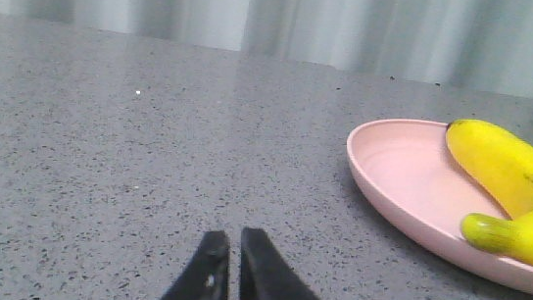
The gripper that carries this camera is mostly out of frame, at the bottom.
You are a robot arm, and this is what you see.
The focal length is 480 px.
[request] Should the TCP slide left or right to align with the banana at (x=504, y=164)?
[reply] right
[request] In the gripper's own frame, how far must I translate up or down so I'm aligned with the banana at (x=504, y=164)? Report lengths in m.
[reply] 0.051 m down
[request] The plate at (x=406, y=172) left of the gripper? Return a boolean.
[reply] false
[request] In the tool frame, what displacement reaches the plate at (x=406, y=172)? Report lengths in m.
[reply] 0.132 m right, 0.071 m down, 0.235 m forward
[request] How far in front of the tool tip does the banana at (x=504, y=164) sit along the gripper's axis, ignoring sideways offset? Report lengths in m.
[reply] approx. 0.202 m
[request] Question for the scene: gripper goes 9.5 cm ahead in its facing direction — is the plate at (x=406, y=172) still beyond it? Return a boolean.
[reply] true
